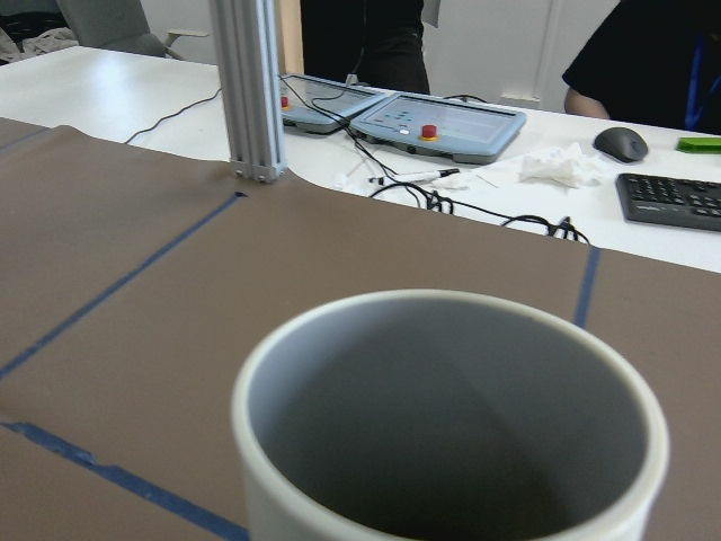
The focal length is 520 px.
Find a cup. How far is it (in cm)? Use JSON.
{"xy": [407, 414], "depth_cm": 15.0}
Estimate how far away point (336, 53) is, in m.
1.535
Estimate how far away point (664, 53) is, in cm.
115.2
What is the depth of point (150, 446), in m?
0.347
